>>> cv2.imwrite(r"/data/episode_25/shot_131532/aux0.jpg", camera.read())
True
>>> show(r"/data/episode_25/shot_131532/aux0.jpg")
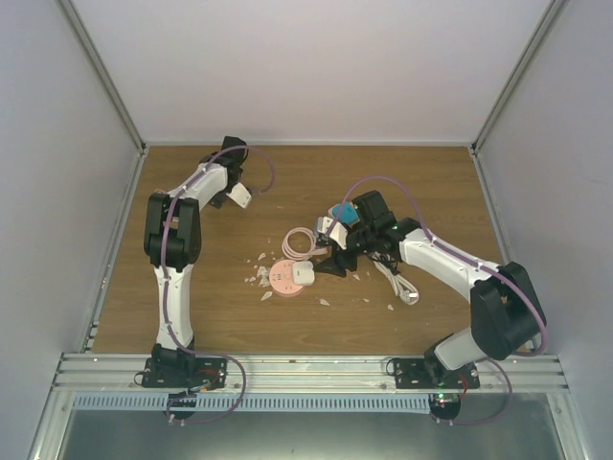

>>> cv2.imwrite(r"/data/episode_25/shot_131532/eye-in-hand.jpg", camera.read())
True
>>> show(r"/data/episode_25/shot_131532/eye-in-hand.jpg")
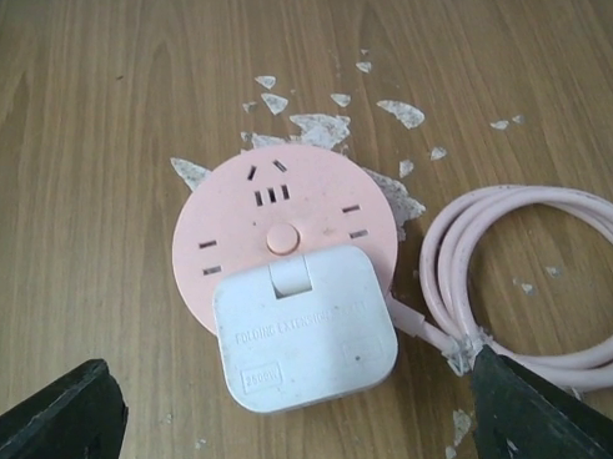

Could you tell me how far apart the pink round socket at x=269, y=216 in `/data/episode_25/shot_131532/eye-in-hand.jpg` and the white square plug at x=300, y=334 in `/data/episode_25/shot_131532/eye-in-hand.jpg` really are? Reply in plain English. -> The distance is about 61 mm.
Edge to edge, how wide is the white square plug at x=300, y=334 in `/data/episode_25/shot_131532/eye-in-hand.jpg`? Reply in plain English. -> Probably around 63 mm.
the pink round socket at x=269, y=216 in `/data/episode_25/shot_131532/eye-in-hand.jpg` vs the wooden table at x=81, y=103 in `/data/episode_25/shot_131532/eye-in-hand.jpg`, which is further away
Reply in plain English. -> I'd go with the wooden table.
